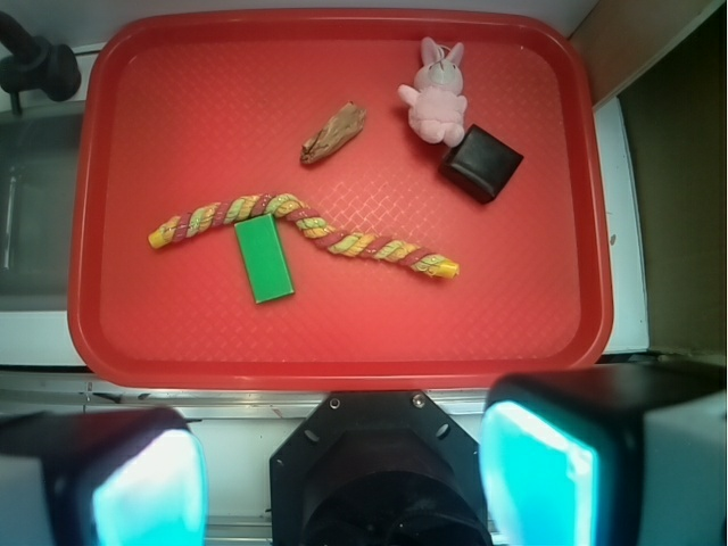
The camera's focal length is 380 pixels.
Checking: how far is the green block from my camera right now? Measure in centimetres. about 26.7 centimeters
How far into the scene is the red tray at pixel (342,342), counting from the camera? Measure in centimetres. about 27.7 centimeters
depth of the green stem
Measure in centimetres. The camera can't see the green stem from here.
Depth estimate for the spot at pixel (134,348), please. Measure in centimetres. about 27.4 centimeters
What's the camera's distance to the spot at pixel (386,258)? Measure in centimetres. about 27.2 centimeters
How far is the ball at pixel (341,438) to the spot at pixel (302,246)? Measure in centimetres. This photo doesn't show any ball.
